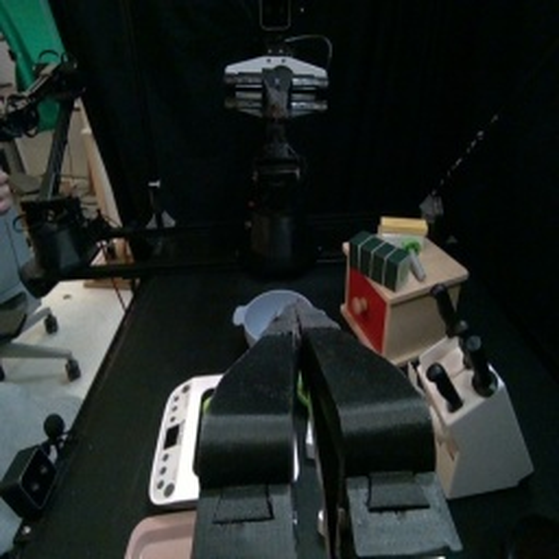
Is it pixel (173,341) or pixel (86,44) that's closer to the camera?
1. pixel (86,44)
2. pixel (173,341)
2

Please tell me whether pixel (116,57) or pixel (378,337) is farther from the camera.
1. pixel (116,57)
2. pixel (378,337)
1

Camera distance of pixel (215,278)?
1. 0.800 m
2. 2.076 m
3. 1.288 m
1

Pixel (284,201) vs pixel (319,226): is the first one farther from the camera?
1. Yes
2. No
2

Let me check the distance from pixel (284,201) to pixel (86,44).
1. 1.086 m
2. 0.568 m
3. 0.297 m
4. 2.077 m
2

